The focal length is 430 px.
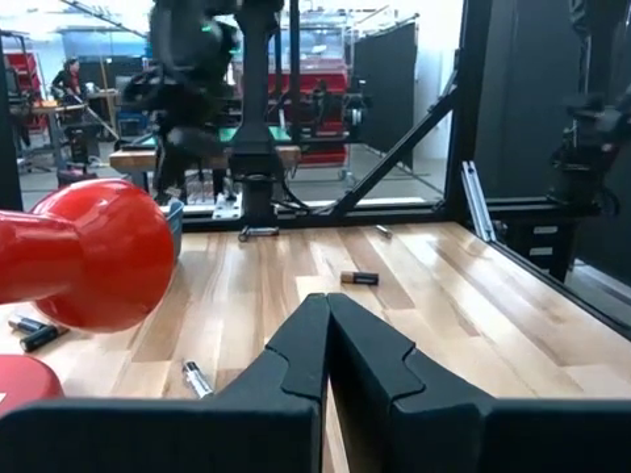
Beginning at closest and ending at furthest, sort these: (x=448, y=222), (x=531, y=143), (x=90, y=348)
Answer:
(x=90, y=348) → (x=448, y=222) → (x=531, y=143)

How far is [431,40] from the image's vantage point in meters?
3.467

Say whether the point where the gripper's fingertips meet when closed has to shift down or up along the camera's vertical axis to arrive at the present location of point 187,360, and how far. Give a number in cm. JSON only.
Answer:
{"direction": "down", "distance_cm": 10.0}

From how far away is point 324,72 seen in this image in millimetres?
3676

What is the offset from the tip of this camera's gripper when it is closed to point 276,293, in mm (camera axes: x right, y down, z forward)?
(-54, 52, 423)

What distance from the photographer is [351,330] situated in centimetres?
8.4

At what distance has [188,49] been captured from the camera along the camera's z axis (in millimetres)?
423

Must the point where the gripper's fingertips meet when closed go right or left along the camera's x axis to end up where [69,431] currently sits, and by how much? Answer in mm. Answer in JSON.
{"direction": "left", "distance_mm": 24}

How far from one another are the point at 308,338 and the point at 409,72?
3783 mm

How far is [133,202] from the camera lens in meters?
0.313

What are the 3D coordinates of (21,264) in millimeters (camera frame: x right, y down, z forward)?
(-166, 16, 230)

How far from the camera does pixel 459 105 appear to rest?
0.692m

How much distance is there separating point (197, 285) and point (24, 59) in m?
4.343

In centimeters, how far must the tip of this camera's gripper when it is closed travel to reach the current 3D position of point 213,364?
32.0

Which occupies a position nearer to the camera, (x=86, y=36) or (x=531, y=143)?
(x=531, y=143)

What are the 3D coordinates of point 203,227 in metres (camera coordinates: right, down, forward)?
(-0.202, -0.015, 0.753)

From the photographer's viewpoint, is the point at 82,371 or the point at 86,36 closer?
the point at 82,371

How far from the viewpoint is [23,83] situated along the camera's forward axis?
3735 mm

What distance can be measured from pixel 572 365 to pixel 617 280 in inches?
52.48

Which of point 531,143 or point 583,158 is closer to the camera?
point 583,158

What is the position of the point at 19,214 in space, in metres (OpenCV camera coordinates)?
(-0.182, -0.013, 0.249)

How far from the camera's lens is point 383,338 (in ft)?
0.260

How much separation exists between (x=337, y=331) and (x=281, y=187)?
695 mm

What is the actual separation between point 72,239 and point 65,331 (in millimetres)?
224

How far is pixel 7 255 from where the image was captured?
0.728ft

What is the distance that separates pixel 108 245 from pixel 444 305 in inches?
14.76

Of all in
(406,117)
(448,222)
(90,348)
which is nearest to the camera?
(90,348)
